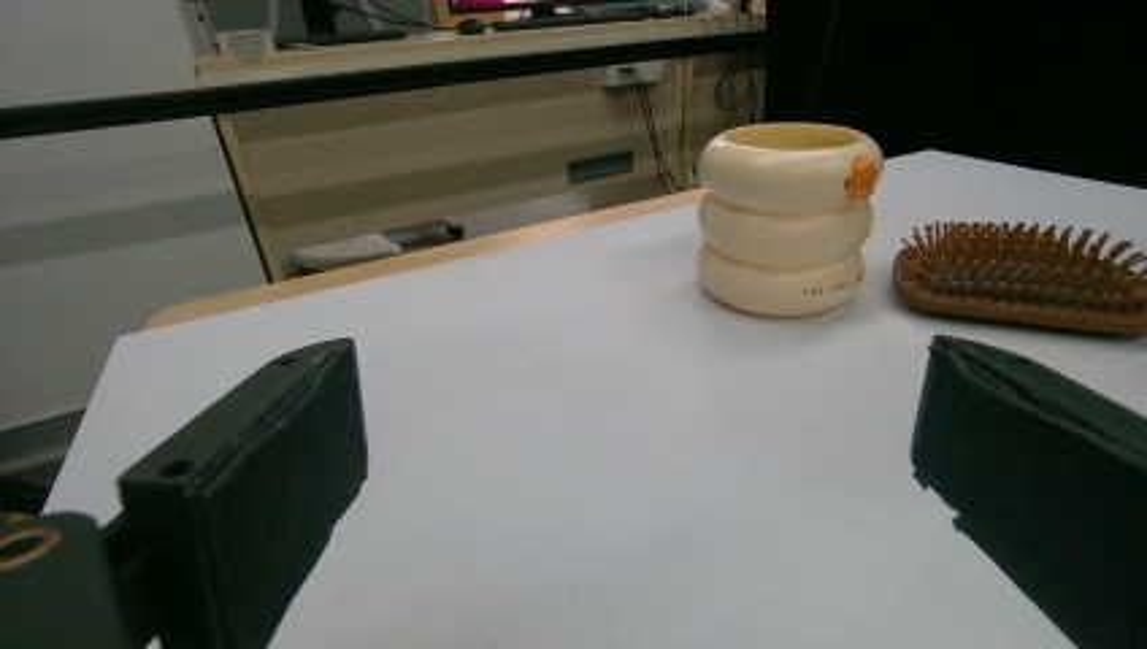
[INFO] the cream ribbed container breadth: 0.098 metres
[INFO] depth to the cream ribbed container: 0.311 metres
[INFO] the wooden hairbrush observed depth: 0.332 metres
